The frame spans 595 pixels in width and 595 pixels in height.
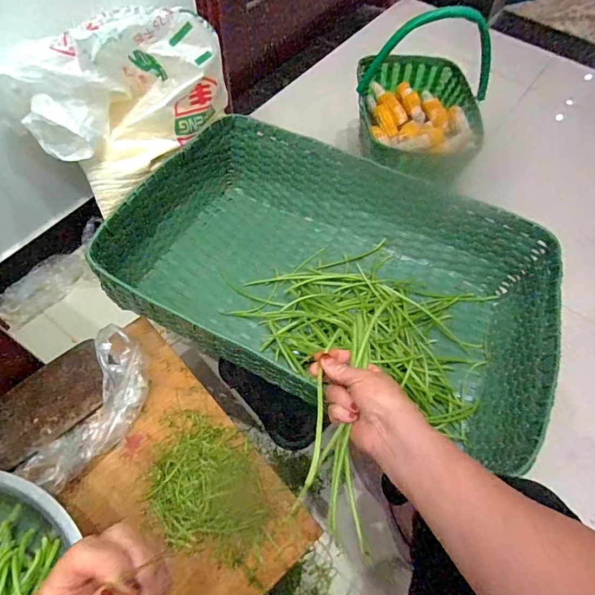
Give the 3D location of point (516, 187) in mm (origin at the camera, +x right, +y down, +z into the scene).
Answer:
(899, -443, 1737)

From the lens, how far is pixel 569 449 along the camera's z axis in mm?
795

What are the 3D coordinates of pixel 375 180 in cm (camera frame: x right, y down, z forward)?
(14.3, -21.2, 77.3)

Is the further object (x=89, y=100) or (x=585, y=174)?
(x=585, y=174)

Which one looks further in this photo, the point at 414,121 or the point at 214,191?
the point at 414,121

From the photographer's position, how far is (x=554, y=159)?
156.6 centimetres

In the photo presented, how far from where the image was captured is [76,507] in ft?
1.580

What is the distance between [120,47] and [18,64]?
6.27 inches

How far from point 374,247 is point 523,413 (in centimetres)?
39.4

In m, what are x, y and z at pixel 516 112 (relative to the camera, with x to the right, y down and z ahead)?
(0.800, -0.667, 1.565)

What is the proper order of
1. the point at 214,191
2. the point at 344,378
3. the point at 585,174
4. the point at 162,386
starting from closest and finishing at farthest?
1. the point at 344,378
2. the point at 162,386
3. the point at 214,191
4. the point at 585,174

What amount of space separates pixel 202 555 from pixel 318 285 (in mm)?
438

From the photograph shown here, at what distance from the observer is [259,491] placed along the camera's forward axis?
494 mm

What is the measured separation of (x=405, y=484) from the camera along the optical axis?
0.318m

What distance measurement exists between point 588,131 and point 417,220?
3.492 ft

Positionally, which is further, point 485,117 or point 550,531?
point 485,117

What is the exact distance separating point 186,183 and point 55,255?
40.6cm

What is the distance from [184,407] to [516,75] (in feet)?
5.274

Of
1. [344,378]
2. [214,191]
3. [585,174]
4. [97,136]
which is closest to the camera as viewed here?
[344,378]

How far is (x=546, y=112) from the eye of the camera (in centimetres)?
149.5

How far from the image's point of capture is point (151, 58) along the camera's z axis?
2.329 feet

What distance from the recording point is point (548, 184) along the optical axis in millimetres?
1645

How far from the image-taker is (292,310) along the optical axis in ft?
2.227
